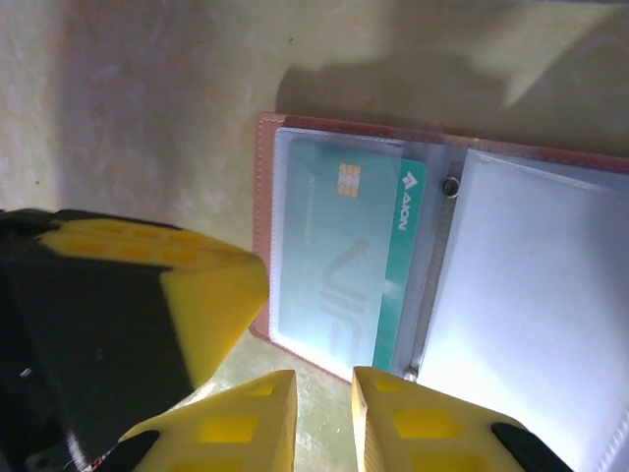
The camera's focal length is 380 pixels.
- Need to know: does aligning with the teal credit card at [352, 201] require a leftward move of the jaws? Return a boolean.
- False
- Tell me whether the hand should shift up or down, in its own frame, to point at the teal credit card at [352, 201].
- Go up.
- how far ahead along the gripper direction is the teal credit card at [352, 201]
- Roughly 5.7 cm ahead of the tips.
